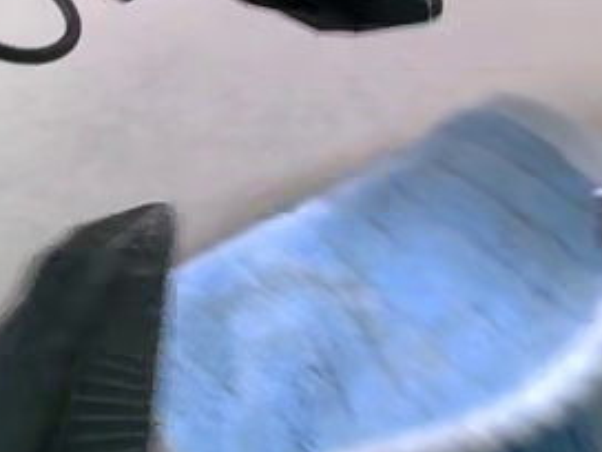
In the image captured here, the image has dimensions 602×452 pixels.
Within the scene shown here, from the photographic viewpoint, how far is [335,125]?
349 millimetres

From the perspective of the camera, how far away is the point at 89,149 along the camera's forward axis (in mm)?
399

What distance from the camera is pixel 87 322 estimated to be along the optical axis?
0.241 ft

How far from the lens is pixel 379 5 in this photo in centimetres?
17.1

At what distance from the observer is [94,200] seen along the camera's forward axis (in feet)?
1.199

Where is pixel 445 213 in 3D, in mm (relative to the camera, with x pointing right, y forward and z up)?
(38, 231, 3)

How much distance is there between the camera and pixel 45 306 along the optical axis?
7.6 cm

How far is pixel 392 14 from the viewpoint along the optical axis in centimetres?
17.0

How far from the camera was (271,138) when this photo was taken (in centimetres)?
35.8

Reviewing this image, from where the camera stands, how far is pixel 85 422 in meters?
0.069
